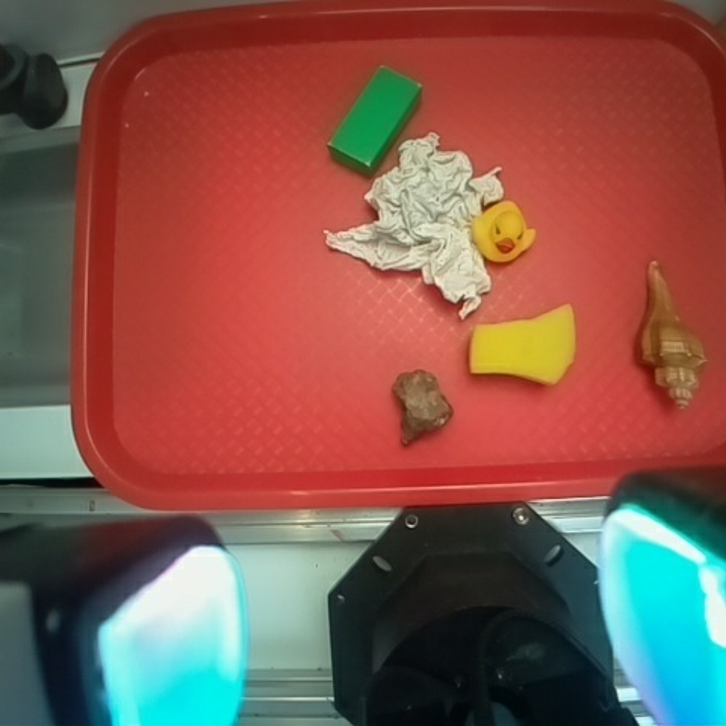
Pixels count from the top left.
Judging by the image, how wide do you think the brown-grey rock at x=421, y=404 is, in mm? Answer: Around 26 mm across.
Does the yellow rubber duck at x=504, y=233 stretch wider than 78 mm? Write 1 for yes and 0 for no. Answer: 0
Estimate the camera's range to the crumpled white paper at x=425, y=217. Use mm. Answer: Approximately 298 mm.
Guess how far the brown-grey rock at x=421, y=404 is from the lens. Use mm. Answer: It's about 283 mm away.
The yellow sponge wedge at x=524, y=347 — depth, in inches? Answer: Roughly 11.6 in from the viewpoint.
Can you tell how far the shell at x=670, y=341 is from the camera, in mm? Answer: I'd say 281 mm.
